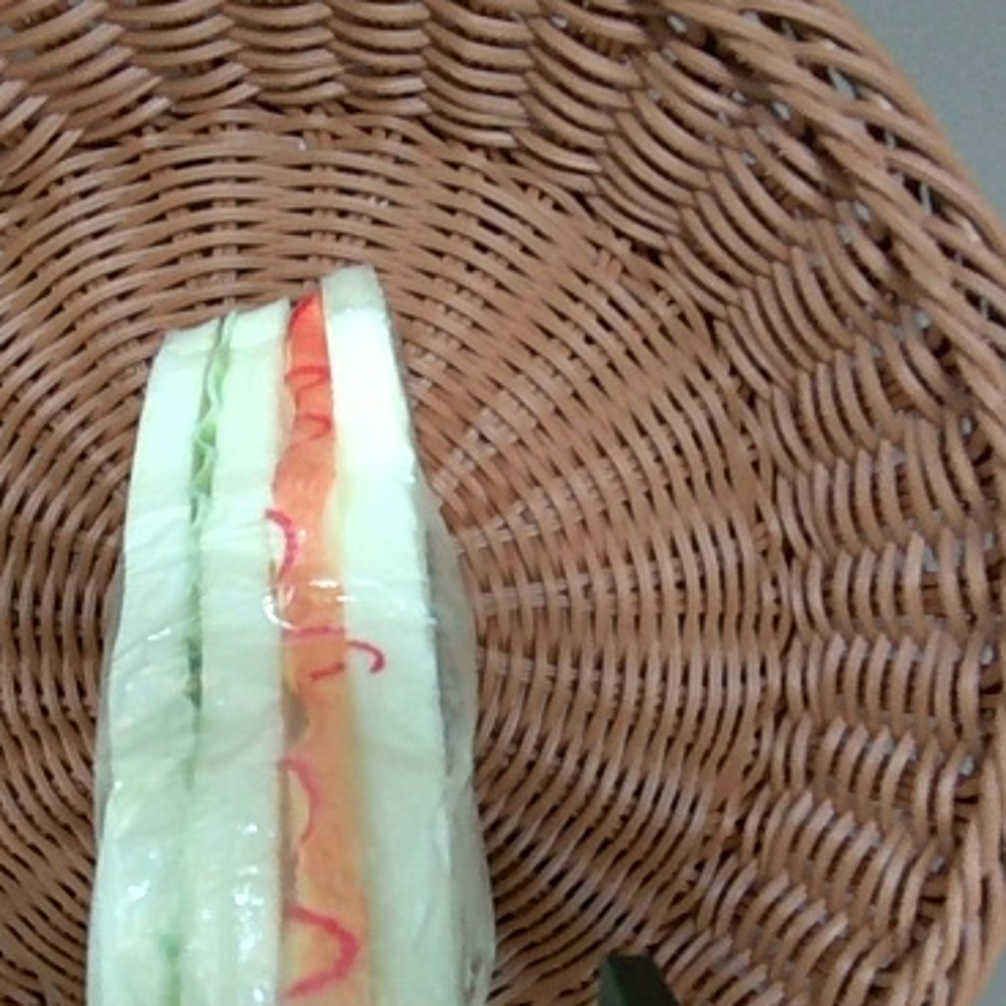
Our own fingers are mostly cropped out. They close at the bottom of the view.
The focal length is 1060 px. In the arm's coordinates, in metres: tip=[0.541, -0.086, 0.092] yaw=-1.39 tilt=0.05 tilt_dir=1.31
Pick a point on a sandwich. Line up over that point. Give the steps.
Sandwich: pixel (285, 755)
Going straight down, the gripper lands at: (295, 971)
Gap right in the image ≈ 0.002 m
Gap up in the image ≈ 0.038 m
Image right, in the arm's axes = (cos(yaw), sin(yaw)) = (cos(-1.39), sin(-1.39)) = (0.180, -0.984)
Image up, in the arm's axes = (-sin(yaw), cos(yaw)) = (0.984, 0.180)
Move = gap right * image right + gap up * image up = 0.002 * (0.180, -0.984) + 0.038 * (0.984, 0.180) = (0.038, 0.005) m
Goal = tip + move = (0.541, -0.086) + (0.038, 0.005) = (0.579, -0.081) m
Length of the move = sqrt(0.038^2 + 0.005^2) = 0.038 m
Lined up already (within 0.02 m)? 0.038 >= 0.02, so no
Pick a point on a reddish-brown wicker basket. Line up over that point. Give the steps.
Reddish-brown wicker basket: pixel (805, 509)
Going straight down, the gripper lands at: (295, 971)
Gap right in the image ≈ 0.101 m
Gap up in the image ≈ 0.067 m
Image right, in the arm's axes = (cos(yaw), sin(yaw)) = (cos(-1.39), sin(-1.39)) = (0.180, -0.984)
Image up, in the arm's axes = (-sin(yaw), cos(yaw)) = (0.984, 0.180)
Move = gap right * image right + gap up * image up = 0.101 * (0.180, -0.984) + 0.067 * (0.984, 0.180) = (0.084, -0.087) m
Goal = tip + move = (0.541, -0.086) + (0.084, -0.087) = (0.625, -0.173) m
Length of the move = sqrt(0.084^2 + (-0.087)^2) = 0.121 m
Lined up already (within 0.02 m)? 0.121 >= 0.02, so no
